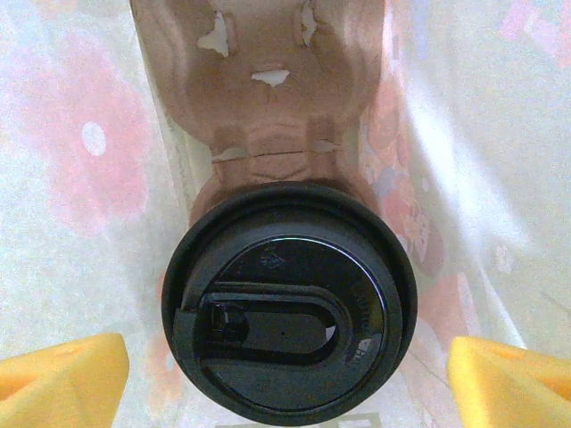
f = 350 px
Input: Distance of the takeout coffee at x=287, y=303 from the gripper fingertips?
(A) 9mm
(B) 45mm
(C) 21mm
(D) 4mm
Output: C
